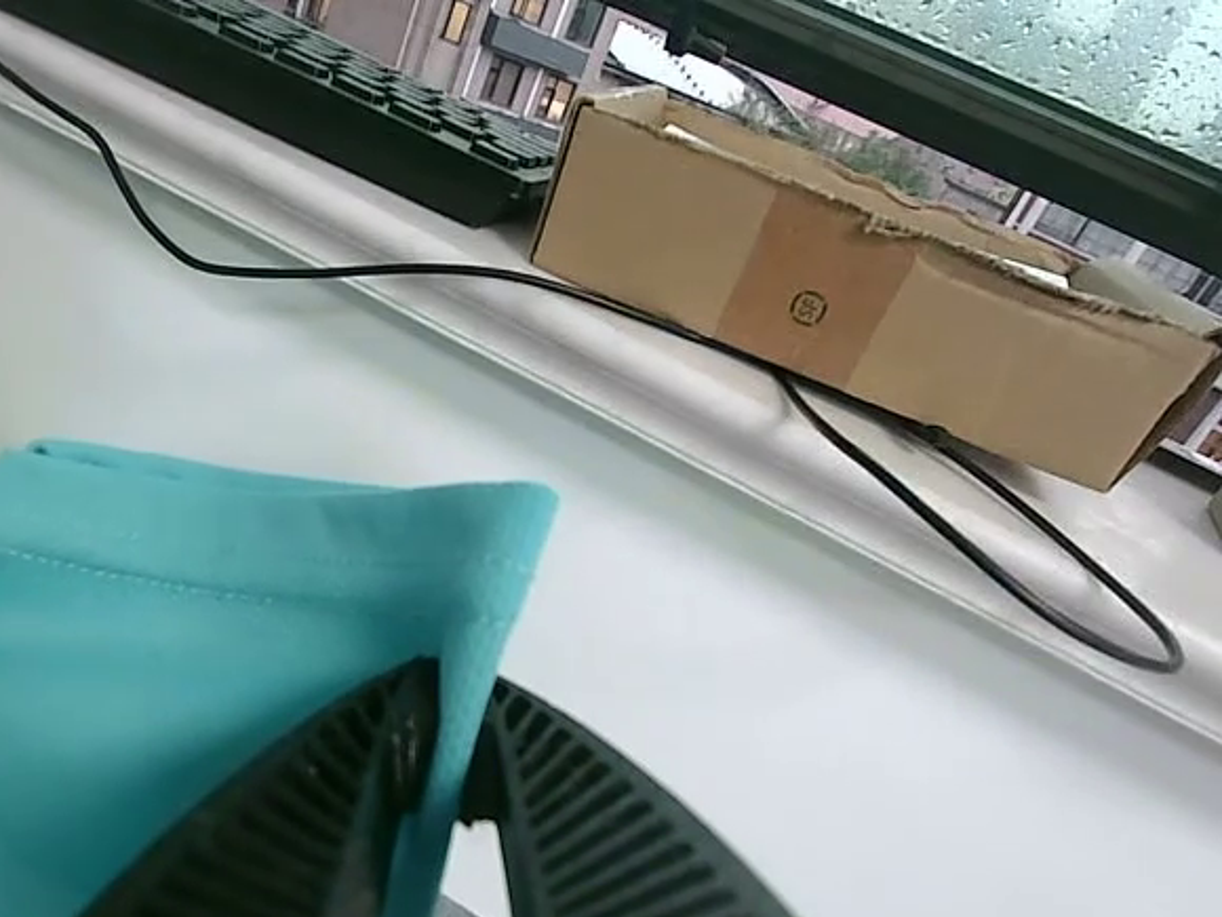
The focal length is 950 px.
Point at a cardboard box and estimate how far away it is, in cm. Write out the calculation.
Location: (843, 277)
Opposite edges: (560, 164), (1177, 413)
Span in the image = sqrt((1177 - 560)^2 + (413 - 164)^2) = 665 px
Physical span: about 19.2 cm
Distance = focal length * physical span / span in the image = 950 * 19.2 / 665 = 27.4 cm
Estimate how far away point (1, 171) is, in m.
0.36
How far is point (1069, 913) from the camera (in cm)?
32.9
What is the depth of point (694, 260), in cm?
28.5
